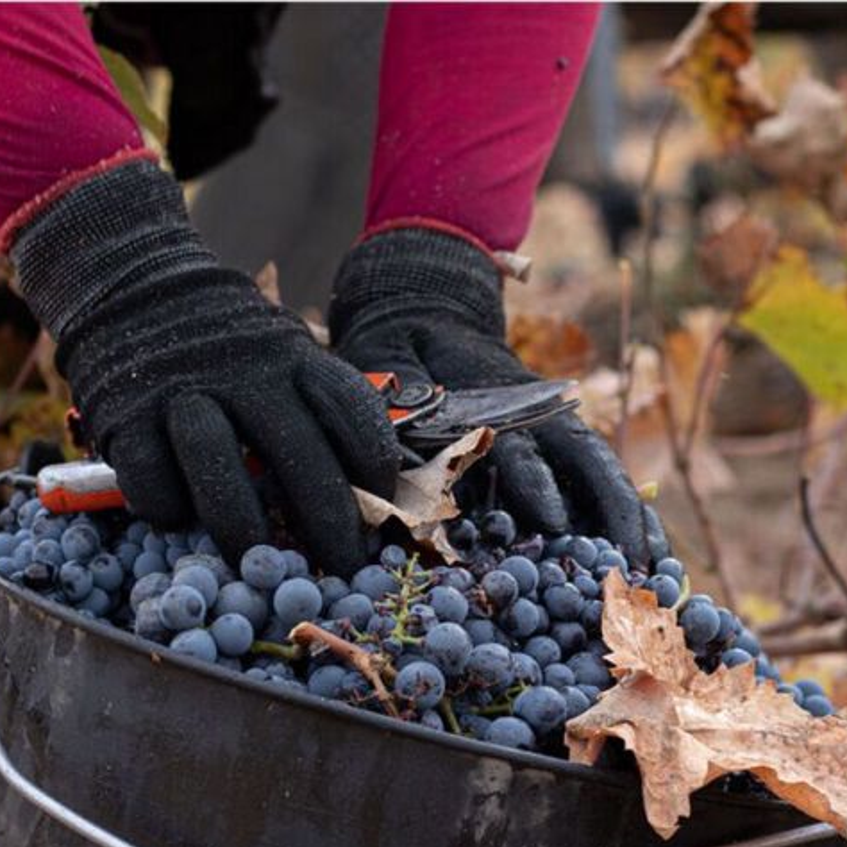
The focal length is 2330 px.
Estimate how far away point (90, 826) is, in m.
0.843
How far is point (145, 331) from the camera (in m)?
0.936
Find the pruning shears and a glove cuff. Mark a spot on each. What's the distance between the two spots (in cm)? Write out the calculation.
Pruning shears: pixel (406, 417), depth: about 94.8 cm
Glove cuff: pixel (104, 243), depth: about 95.4 cm
Gap across the image: about 14.3 cm
Depth gap = 95.4 - 94.8 = 0.6 cm
Distance = sqrt(gap across the image^2 + depth gap^2) = sqrt(14.3^2 + 0.6^2) = 14.3 cm
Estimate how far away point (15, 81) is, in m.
0.951
